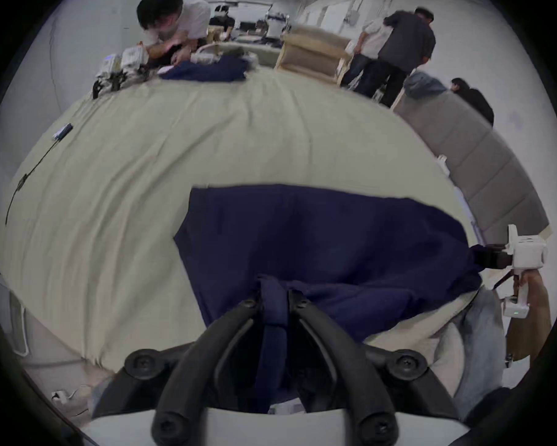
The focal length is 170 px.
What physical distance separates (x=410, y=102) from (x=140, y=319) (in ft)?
4.58

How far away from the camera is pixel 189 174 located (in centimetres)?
21.4

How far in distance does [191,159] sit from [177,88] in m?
0.38

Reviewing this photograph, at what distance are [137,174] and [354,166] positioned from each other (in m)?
0.38

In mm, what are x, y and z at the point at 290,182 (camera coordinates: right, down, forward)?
(17, -59, 245)

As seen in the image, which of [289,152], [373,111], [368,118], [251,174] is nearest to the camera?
[251,174]

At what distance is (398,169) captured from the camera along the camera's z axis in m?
0.37

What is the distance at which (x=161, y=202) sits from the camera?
185mm

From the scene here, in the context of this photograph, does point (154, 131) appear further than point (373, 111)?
No

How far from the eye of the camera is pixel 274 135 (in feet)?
0.98

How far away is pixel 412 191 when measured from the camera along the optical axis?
1.106ft

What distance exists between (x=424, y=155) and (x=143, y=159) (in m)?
0.92

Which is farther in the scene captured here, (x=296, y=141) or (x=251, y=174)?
(x=296, y=141)

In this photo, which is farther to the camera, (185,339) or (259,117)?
(259,117)

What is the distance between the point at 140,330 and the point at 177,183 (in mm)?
181

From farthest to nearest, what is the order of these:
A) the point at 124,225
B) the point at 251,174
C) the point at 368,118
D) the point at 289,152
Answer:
1. the point at 368,118
2. the point at 289,152
3. the point at 251,174
4. the point at 124,225

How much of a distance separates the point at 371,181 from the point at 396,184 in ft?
0.29

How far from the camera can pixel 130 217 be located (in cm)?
16.2

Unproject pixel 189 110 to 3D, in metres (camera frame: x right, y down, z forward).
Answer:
(-0.195, -0.248, 0.299)

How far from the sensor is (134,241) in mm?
152

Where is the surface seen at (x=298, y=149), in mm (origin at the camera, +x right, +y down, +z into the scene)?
(36, -131, 292)

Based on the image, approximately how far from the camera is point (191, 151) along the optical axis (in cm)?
23.6

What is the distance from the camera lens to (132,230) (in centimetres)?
15.7
